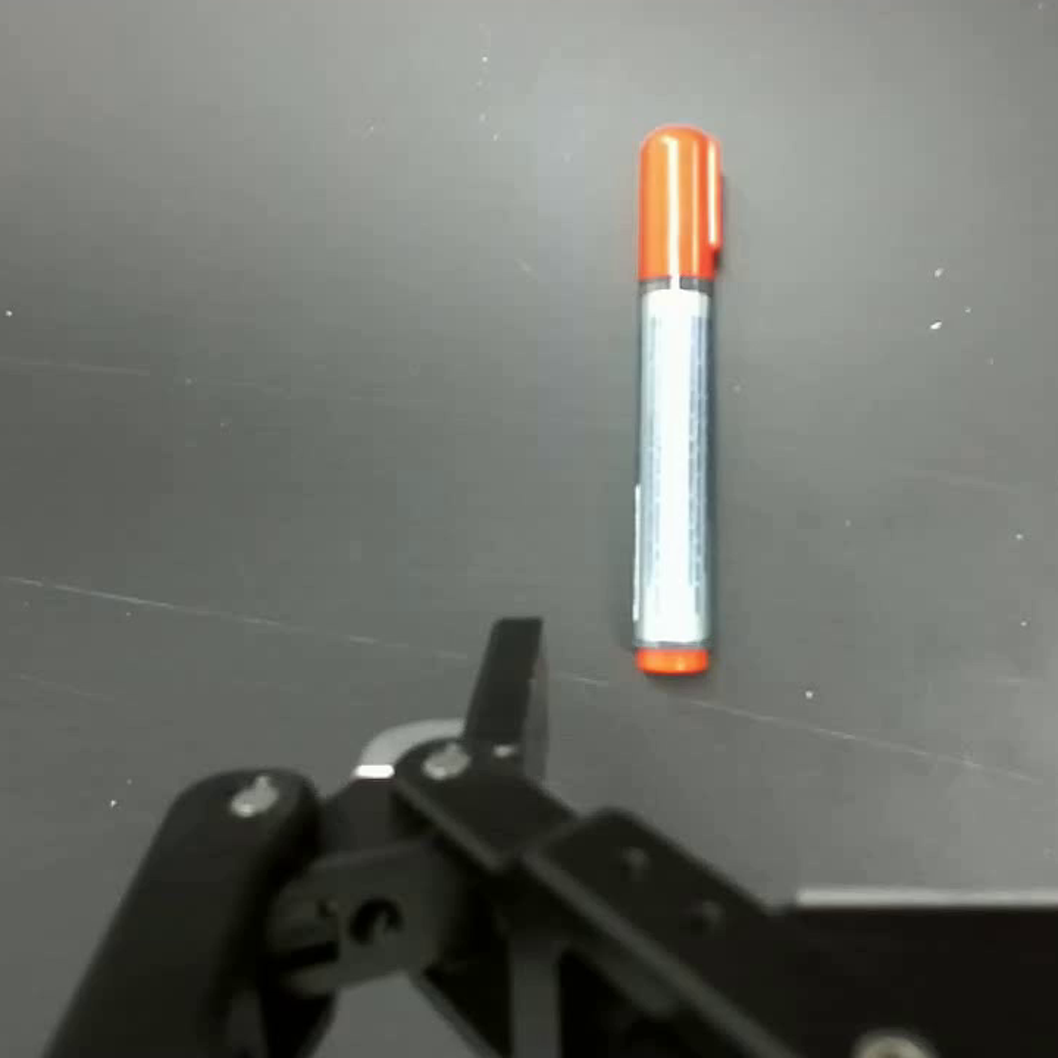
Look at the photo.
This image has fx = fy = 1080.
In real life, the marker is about 5.2 inches long.
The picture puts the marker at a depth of 10.1 inches.
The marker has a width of 0.7 inches.
